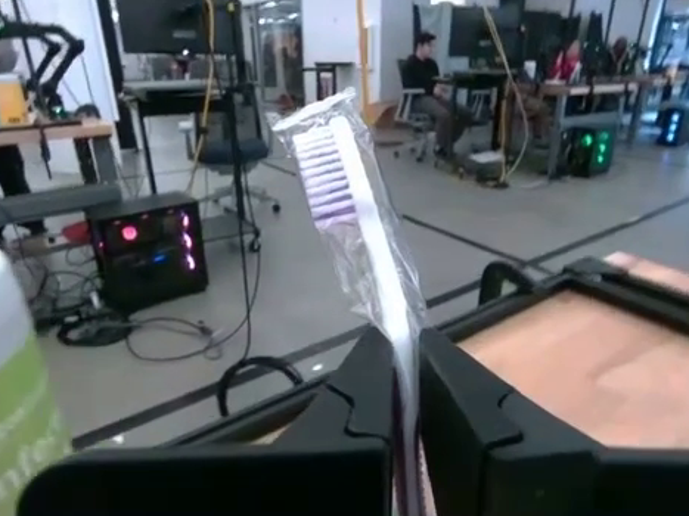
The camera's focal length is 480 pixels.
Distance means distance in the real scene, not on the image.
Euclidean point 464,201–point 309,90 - 301.5 centimetres
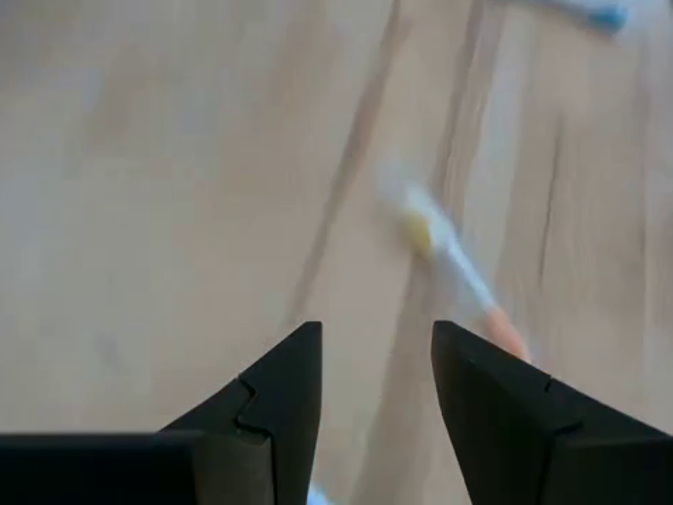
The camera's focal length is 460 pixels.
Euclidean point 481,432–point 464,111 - 22.4 centimetres
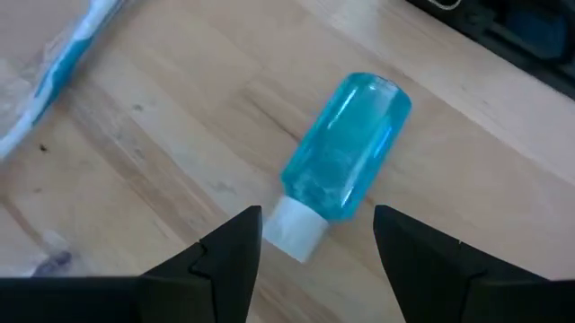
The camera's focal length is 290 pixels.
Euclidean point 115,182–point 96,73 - 6.8 centimetres
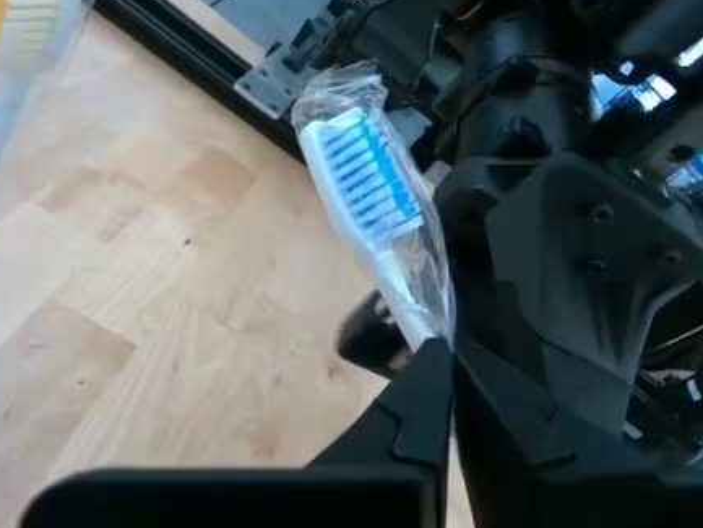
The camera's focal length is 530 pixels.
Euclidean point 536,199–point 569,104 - 6.1 centimetres
